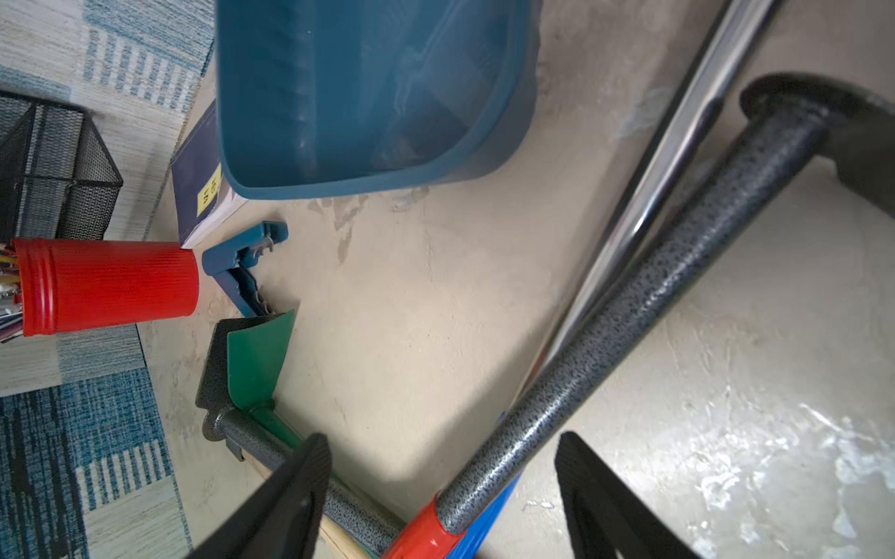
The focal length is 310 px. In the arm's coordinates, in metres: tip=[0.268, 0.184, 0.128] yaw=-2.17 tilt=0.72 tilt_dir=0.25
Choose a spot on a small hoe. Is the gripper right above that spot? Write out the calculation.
Small hoe: at (629, 310)
Going straight down, the gripper lands at: (529, 380)
Offset right in the image ≈ 0.045 m
Offset up in the image ≈ 0.038 m
Image right, in the arm's axes = (cos(yaw), sin(yaw)) = (cos(-2.17), sin(-2.17)) = (-0.564, -0.826)
Image up, in the arm's axes = (-sin(yaw), cos(yaw)) = (0.826, -0.564)
Move = offset right × image right + offset up × image up = 0.045 × (-0.564, -0.826) + 0.038 × (0.826, -0.564) = (0.006, -0.059) m
New position = tip + move = (0.268, 0.184) + (0.006, -0.059) = (0.274, 0.125) m
Length of the move = √(0.006² + (-0.059)²) = 0.059 m
Lined up (within 0.02 m)? 0.059 ≥ 0.02, so no
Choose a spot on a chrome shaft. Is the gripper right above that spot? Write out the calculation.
Chrome shaft: at (669, 159)
Going straight down, the gripper lands at: (529, 380)
Offset right in the image ≈ 0.058 m
Offset up in the image ≈ 0.101 m
Image right, in the arm's axes = (cos(yaw), sin(yaw)) = (cos(-2.17), sin(-2.17)) = (-0.564, -0.826)
Image up, in the arm's axes = (-sin(yaw), cos(yaw)) = (0.826, -0.564)
Move = offset right × image right + offset up × image up = 0.058 × (-0.564, -0.826) + 0.101 × (0.826, -0.564) = (0.051, -0.105) m
New position = tip + move = (0.268, 0.184) + (0.051, -0.105) = (0.319, 0.079) m
Length of the move = √(0.051² + (-0.105)²) = 0.117 m
Lined up (within 0.02 m)? 0.117 ≥ 0.02, so no
